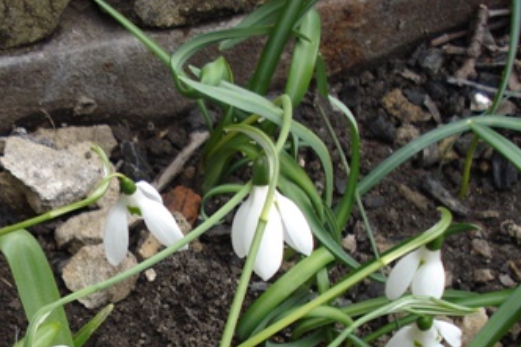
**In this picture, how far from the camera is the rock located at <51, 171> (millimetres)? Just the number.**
492

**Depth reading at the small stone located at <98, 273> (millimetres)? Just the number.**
475

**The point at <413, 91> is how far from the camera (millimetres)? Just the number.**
564

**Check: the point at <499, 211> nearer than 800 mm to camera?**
Yes.

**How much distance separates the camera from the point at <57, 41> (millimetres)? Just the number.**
512

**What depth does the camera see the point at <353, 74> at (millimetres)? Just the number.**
570

